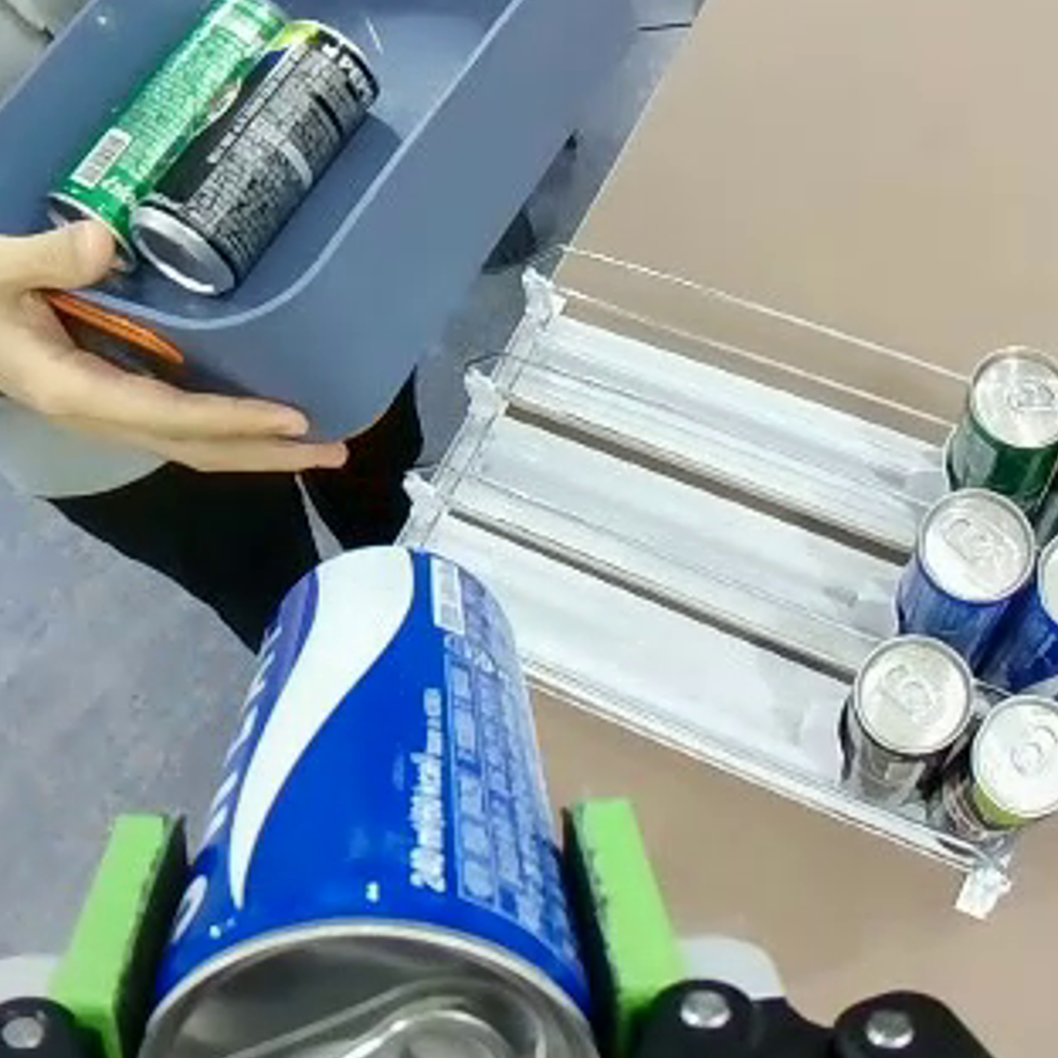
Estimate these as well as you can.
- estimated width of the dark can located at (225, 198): 4.9 cm
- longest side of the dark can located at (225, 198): 12.4 cm
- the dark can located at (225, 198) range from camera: 47.6 cm
